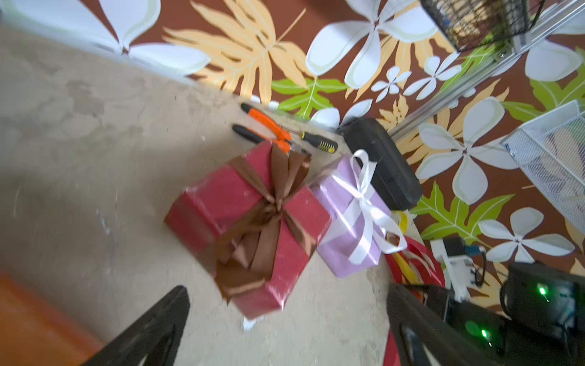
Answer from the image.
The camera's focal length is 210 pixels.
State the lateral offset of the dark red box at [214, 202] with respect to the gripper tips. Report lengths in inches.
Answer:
left 2.7 in
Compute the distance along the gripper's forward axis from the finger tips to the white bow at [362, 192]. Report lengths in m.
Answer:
0.220 m
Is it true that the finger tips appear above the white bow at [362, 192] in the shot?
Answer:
no
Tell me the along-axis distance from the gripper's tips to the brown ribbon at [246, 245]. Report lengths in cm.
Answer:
7.5 cm
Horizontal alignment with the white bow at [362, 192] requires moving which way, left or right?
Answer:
right
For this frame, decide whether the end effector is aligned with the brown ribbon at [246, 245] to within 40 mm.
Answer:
no
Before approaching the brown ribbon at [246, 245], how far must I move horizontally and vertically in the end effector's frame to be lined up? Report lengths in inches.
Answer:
left 1.5 in, down 1.6 in
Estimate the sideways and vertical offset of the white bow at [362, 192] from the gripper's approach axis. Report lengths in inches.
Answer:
right 4.5 in, down 2.9 in
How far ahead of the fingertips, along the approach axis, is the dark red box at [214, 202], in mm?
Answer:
93 mm
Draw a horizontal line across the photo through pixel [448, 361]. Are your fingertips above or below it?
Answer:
above
